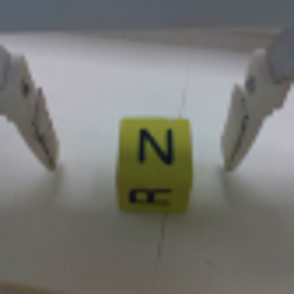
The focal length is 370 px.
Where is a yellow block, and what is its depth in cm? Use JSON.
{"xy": [152, 166], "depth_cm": 16.0}
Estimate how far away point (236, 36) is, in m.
0.27
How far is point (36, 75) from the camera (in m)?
0.25
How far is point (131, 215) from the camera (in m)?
0.19
